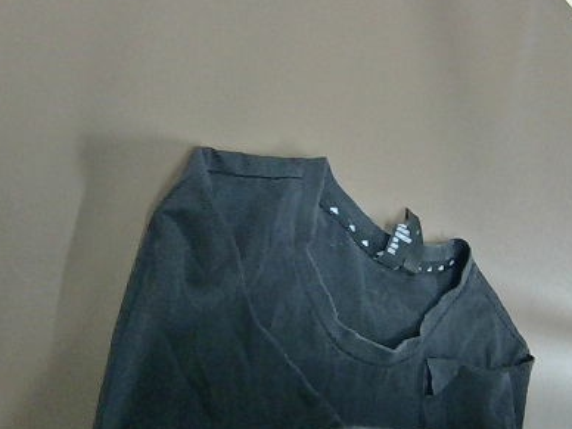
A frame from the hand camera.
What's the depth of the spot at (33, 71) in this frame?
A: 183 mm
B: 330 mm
B: 330 mm
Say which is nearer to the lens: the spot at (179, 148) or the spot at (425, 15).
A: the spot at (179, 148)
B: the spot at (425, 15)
A: the spot at (179, 148)
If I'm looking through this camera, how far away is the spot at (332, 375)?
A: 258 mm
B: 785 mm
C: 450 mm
C: 450 mm
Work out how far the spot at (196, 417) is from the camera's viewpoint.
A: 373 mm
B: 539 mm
A: 373 mm
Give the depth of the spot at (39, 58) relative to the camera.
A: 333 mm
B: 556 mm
A: 333 mm
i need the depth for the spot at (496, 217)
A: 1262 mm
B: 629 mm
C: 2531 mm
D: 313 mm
B: 629 mm
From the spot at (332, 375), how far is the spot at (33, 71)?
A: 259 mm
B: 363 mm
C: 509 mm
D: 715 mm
A: 259 mm
